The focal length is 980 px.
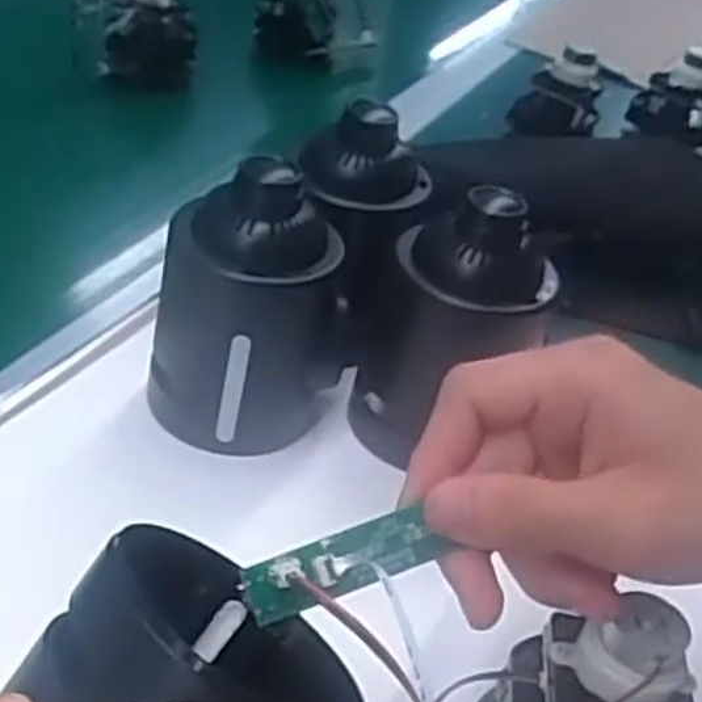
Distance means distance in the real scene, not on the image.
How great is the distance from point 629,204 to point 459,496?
433mm

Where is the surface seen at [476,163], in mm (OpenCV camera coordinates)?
(78, -116, 627)

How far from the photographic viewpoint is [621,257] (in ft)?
2.06

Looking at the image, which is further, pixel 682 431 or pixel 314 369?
pixel 314 369

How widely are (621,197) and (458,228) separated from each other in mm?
269

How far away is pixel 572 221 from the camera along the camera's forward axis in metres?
0.63

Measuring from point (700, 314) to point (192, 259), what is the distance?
36.5cm

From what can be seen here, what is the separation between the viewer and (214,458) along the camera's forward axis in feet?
1.44

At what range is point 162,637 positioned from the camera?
0.672 feet

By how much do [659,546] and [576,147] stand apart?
1.515 feet

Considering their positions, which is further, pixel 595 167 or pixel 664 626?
pixel 595 167

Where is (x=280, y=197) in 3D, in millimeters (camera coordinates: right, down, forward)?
(-29, -61, 396)

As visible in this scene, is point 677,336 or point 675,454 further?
point 677,336

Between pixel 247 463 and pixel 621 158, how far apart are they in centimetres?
37.6

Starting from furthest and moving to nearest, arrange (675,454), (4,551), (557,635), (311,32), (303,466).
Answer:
(311,32), (303,466), (4,551), (557,635), (675,454)

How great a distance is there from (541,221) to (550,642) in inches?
14.01

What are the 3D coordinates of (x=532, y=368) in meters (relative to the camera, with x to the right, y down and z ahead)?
(0.051, 0.005, 0.281)

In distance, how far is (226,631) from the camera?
27.5 cm

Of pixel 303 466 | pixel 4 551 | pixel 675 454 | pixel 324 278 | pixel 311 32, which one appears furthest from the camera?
pixel 311 32

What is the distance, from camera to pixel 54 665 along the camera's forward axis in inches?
8.43

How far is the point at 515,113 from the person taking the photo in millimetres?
775

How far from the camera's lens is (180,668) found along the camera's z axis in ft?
0.66

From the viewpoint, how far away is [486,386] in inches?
11.17
